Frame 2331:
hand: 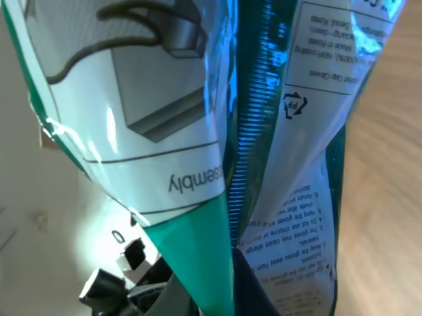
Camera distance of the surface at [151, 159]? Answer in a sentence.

From the viewpoint of this photo, the surface at [151, 159] is 6.0 cm away.

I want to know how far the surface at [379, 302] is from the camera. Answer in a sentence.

The surface at [379, 302] sits 23.2 cm from the camera.

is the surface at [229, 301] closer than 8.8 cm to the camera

yes

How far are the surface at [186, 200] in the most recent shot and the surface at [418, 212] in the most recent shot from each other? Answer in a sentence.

The real-world distance between the surface at [186, 200] in the most recent shot and the surface at [418, 212] in the most recent shot is approximately 22.6 cm.

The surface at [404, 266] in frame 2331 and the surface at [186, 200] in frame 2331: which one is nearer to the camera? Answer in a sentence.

Looking at the surface at [404, 266] in frame 2331 and the surface at [186, 200] in frame 2331, the camera sits closer to the surface at [186, 200] in frame 2331.

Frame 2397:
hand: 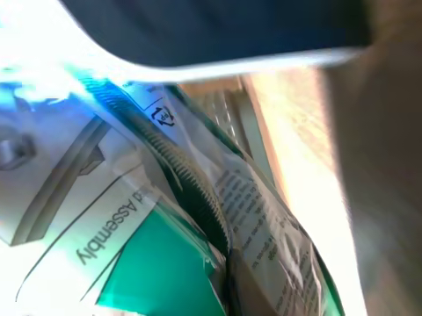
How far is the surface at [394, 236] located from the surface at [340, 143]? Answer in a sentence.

From the surface at [394, 236] to the surface at [340, 143] it is 3.5 cm.

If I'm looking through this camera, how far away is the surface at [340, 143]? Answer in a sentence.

In this image, the depth of the surface at [340, 143] is roughly 10.1 cm.

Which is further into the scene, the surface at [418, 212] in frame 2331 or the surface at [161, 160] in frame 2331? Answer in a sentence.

Out of the surface at [418, 212] in frame 2331 and the surface at [161, 160] in frame 2331, the one further from the camera is the surface at [418, 212] in frame 2331.

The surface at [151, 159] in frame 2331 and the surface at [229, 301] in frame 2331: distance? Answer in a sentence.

distance from the surface at [151, 159] in frame 2331 to the surface at [229, 301] in frame 2331 is roughly 3.6 cm

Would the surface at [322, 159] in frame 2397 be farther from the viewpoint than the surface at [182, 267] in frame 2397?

yes

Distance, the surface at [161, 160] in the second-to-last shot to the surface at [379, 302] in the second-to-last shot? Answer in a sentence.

The estimated distance from the surface at [379, 302] in the second-to-last shot to the surface at [161, 160] in the second-to-last shot is 25.7 cm.

